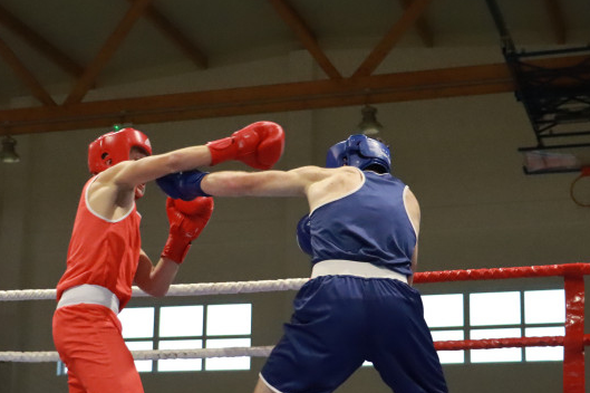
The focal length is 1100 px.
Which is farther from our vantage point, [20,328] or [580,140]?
[20,328]

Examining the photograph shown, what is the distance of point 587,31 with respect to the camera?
451 inches

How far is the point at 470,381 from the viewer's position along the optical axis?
11.4 metres

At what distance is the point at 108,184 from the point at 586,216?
29.8 ft

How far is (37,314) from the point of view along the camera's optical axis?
12824 millimetres

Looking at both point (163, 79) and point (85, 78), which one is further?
point (163, 79)

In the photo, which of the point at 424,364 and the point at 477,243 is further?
the point at 477,243

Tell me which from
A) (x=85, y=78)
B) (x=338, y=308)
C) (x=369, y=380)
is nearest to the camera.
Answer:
(x=338, y=308)

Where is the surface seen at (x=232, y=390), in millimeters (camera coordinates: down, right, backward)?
(2152, -694, -12080)

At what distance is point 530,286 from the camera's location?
37.5ft

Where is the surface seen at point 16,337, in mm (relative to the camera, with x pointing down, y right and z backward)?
(1669, -3302, -12819)

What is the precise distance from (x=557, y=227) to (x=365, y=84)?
3301 millimetres

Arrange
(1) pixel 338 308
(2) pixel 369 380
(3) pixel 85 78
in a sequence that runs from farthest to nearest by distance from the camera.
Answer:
(2) pixel 369 380, (3) pixel 85 78, (1) pixel 338 308

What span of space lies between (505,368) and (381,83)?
3725 mm

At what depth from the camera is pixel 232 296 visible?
12.1 m

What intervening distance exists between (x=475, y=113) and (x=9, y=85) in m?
5.44

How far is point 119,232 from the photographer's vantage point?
3.02 m

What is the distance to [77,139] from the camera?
13223mm

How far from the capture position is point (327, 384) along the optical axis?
8.81ft

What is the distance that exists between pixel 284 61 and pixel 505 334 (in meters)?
3.89

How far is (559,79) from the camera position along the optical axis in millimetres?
8247

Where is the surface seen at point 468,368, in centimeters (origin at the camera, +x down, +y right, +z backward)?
(181, 182, -1147)

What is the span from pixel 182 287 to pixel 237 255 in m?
9.01
